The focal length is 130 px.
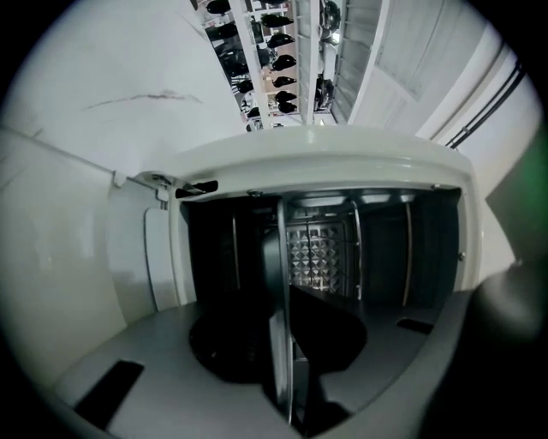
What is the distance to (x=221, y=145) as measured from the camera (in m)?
0.054

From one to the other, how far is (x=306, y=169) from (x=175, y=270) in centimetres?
9.5

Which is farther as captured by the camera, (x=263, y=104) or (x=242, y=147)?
(x=263, y=104)

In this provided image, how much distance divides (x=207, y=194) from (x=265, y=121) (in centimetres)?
137.9

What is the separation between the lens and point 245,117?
1473 millimetres

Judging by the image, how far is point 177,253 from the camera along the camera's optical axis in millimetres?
65

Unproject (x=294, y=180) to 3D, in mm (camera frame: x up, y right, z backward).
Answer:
(23, 12, -69)

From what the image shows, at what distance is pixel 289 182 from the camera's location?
0.230ft

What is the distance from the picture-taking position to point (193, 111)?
11.0 cm

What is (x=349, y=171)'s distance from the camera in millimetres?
65

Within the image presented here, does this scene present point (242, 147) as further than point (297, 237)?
No

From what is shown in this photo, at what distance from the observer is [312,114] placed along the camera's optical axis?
3.152 feet

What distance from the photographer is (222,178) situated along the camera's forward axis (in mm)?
71

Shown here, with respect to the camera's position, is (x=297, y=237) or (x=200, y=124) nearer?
(x=200, y=124)

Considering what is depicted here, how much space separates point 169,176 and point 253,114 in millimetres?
2051

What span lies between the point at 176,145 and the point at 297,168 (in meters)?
0.116

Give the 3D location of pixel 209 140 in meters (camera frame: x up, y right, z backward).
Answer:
(0.114, -0.088, -0.152)

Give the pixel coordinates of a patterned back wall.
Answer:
(318, 258)
